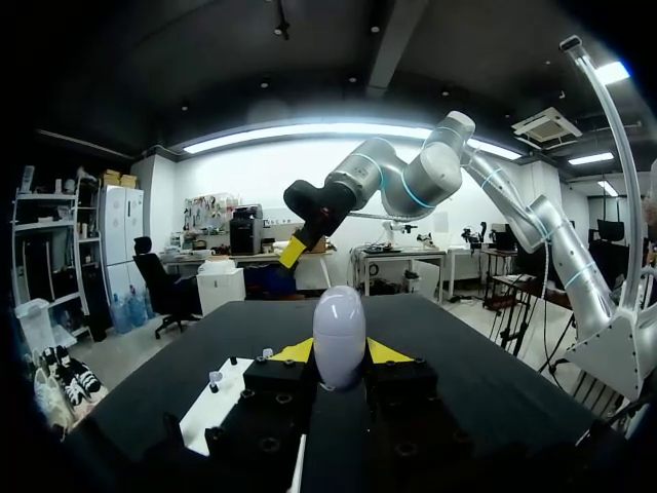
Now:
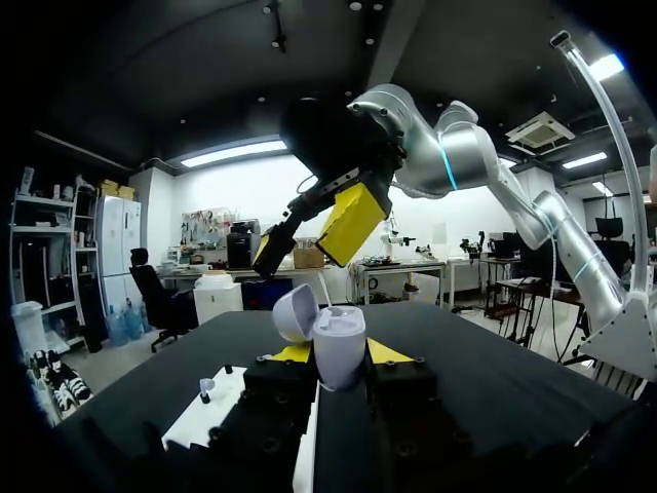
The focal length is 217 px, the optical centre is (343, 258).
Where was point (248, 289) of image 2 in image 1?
[250, 273]
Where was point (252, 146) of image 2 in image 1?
[254, 132]
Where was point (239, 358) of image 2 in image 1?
[243, 350]
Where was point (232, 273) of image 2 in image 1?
[235, 258]
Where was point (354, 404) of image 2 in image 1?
[343, 394]
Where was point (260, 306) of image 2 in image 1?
[262, 291]
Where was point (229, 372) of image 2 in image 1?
[234, 363]
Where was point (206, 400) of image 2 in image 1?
[215, 389]
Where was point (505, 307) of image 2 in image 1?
[502, 299]
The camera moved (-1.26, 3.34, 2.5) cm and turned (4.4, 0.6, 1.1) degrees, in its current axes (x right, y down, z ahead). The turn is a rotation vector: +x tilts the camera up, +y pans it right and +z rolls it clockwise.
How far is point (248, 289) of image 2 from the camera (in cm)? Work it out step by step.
Match in image 1: (250, 273)
Lens distortion: too large to triangulate
Depth ~ 258.8 cm
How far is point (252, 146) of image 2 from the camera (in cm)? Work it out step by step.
Match in image 1: (254, 132)
Lens distortion: too large to triangulate
Depth ~ 255.7 cm
